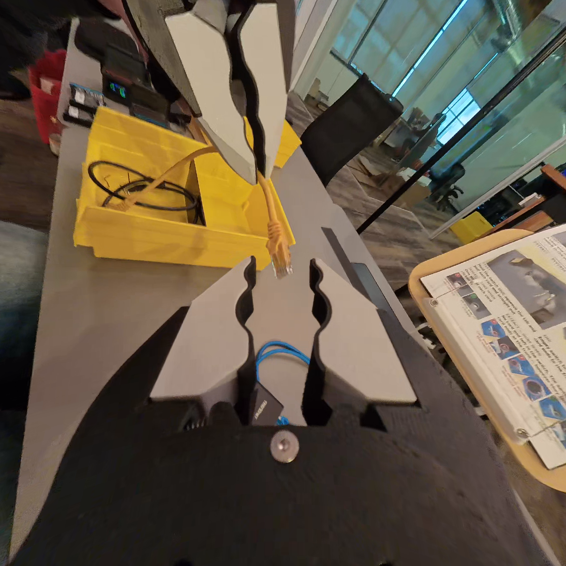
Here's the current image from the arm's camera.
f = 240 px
Query: If I'm looking through this camera, how far away is point [314, 161]?
Result: 1263 millimeters
Query: If I'm looking through this camera, how far away is point [50, 376]?
Result: 239 millimeters
Query: If I'm looking through this camera, how far away is point [48, 452]?
Result: 212 millimeters
Query: If I'm looking through this camera, how far away is point [137, 362]?
Result: 71 millimeters
Query: If I'm looking through this camera, how far away is point [187, 267]?
Result: 394 millimeters
Query: If I'm looking through this camera, how far away is point [180, 388]?
Result: 65 millimeters
Query: What's the camera's distance to point [341, 182]?
Result: 3129 millimeters
